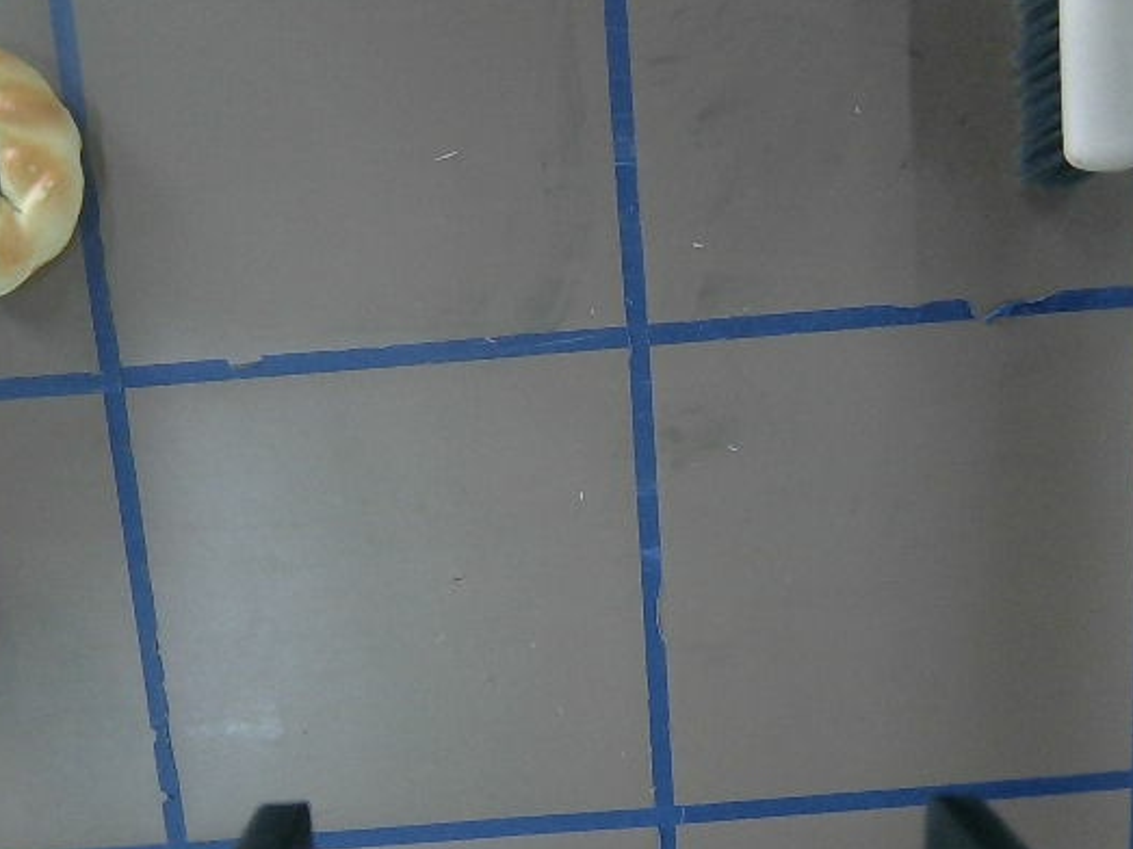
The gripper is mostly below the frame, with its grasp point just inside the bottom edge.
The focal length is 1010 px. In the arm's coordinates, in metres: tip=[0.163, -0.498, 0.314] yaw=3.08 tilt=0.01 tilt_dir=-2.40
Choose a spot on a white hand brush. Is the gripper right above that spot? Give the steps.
White hand brush: at (1103, 48)
Going straight down, the gripper lands at: (566, 517)
Offset right in the image ≈ 0.206 m
Offset up in the image ≈ 0.188 m
Image right, in the arm's axes = (cos(yaw), sin(yaw)) = (cos(3.08), sin(3.08)) = (-0.998, 0.062)
Image up, in the arm's axes = (-sin(yaw), cos(yaw)) = (-0.062, -0.998)
Move = offset right × image right + offset up × image up = 0.206 × (-0.998, 0.062) + 0.188 × (-0.062, -0.998) = (-0.217, -0.175) m
New position = tip + move = (0.163, -0.498) + (-0.217, -0.175) = (-0.054, -0.673) m
Distance to move = √((-0.217)² + (-0.175)²) = 0.279 m
Lined up (within 0.02 m)? 0.279 ≥ 0.02, so no
